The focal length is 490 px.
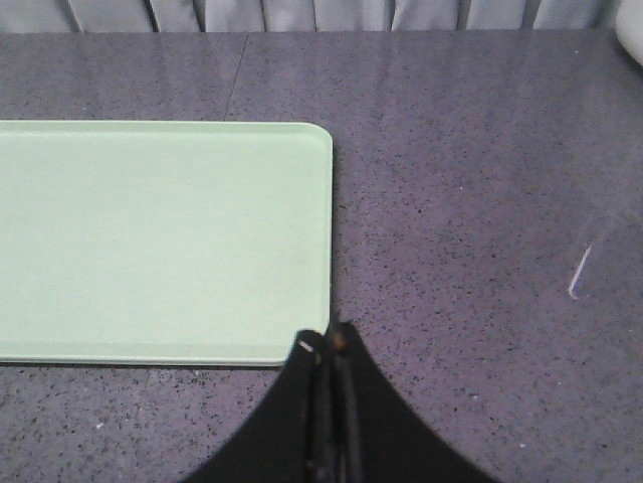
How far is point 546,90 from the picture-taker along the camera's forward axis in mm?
545

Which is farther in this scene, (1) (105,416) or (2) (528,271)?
(2) (528,271)

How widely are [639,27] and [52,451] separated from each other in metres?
0.647

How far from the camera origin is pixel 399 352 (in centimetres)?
31.5

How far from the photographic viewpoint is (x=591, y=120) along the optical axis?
0.500 m

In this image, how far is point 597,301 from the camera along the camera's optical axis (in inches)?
13.41

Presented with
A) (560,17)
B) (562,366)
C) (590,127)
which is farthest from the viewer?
(560,17)

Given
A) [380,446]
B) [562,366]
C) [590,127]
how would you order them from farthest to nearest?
1. [590,127]
2. [562,366]
3. [380,446]

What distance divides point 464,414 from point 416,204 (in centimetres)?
18.1

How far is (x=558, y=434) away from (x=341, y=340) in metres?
0.233

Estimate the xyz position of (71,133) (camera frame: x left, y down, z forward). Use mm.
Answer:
(244, -95, 494)

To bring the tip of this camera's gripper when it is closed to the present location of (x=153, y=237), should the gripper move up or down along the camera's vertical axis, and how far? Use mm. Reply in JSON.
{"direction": "up", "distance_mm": 26}

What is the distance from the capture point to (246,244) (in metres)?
0.382

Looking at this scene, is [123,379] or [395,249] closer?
[123,379]

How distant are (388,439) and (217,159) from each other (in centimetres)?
41.6

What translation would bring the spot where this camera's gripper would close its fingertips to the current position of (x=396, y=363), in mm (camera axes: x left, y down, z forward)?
(-46, 52, 193)

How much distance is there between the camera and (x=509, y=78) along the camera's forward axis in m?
0.565

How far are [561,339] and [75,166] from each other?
0.420m

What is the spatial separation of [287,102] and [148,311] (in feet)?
0.953

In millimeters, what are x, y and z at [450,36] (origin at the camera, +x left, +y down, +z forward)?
(-171, -250, 645)

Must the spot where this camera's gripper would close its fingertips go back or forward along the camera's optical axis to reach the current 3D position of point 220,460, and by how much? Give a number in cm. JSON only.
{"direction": "back", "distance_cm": 5.1}

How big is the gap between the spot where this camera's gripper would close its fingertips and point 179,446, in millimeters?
200

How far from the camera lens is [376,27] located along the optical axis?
26.07 inches

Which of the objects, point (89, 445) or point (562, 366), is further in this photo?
point (562, 366)

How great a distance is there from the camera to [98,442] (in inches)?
10.99

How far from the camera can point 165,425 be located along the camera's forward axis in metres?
0.285

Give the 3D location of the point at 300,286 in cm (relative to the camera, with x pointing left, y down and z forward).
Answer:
(1.2, 4.0, 35.1)
